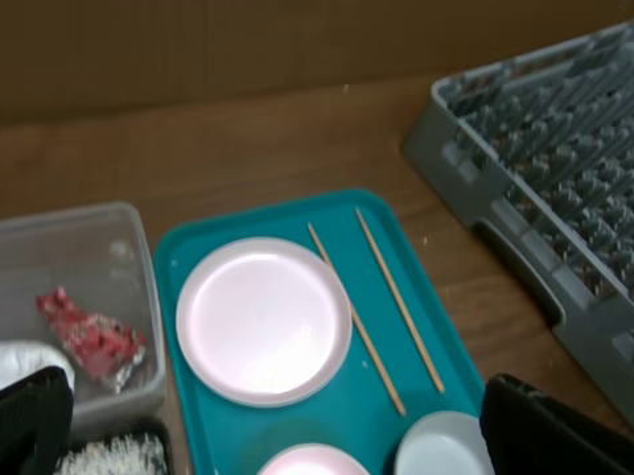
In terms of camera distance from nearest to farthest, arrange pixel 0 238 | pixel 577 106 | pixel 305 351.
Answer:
pixel 0 238 → pixel 305 351 → pixel 577 106

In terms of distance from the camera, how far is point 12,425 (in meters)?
0.070

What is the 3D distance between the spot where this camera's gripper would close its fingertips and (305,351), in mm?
374

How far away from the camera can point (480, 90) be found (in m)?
0.627

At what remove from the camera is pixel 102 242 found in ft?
1.379

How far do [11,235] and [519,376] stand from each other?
54.9 cm

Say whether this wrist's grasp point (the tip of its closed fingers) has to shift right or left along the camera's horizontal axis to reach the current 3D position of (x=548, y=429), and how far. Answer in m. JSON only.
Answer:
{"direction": "right", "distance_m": 0.049}

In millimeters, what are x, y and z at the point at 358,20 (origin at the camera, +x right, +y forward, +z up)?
(57, 611, 306)

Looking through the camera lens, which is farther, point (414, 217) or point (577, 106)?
point (577, 106)

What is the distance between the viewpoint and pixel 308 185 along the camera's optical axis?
1.922ft

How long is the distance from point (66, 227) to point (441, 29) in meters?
0.611

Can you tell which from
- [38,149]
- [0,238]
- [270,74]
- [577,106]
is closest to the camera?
[0,238]

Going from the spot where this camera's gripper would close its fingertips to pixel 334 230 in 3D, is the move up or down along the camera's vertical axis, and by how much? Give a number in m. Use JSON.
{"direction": "up", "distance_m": 0.043}

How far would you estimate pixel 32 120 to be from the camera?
0.545 m

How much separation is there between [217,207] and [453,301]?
314 mm

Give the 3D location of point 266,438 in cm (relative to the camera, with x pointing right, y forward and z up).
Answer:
(-5.0, 41.1, -19.6)

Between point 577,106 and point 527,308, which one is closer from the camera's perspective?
point 527,308

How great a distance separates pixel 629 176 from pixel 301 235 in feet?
1.429

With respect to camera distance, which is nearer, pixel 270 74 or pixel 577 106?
pixel 270 74

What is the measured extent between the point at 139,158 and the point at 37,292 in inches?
8.43

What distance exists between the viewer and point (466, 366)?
479 mm

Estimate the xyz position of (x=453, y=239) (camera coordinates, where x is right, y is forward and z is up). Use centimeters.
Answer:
(17.8, 58.5, -0.3)

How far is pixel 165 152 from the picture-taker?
570 millimetres

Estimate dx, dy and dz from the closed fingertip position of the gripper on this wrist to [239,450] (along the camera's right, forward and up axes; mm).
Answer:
(-64, 307, -169)

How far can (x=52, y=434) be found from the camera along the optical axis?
83 millimetres

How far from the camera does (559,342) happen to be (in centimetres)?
53.2

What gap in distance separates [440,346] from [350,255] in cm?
14.6
